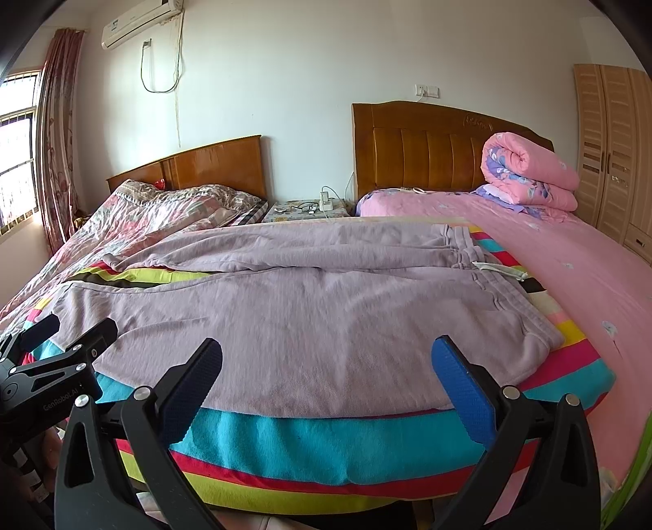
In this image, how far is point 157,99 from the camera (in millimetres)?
1285

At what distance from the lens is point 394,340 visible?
0.868 ft

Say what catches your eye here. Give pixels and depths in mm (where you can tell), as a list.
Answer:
- wardrobe (615,151)
- small nightstand (306,210): 1482 mm
- rolled pink quilt (530,175): 985 mm

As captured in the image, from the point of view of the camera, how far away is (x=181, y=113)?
137.9 centimetres

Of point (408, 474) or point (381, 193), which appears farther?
point (381, 193)

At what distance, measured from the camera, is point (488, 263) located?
35.7cm

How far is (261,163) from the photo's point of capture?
1575mm

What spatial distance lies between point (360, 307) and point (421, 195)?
4.058ft

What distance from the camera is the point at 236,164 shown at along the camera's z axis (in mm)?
1568

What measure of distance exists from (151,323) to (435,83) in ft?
6.53

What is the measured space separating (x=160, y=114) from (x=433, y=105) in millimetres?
2020

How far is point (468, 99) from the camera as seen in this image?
4.345 feet

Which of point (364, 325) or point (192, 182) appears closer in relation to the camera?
point (364, 325)

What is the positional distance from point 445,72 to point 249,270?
190.8 cm

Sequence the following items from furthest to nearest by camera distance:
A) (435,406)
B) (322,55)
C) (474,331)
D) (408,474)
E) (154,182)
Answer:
1. (154,182)
2. (322,55)
3. (474,331)
4. (435,406)
5. (408,474)

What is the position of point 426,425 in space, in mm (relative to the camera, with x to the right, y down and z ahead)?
(88, 139, 183)

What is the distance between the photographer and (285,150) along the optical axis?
157.1 cm

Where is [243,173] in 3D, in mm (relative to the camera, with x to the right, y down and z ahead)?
(-588, -675, 1600)
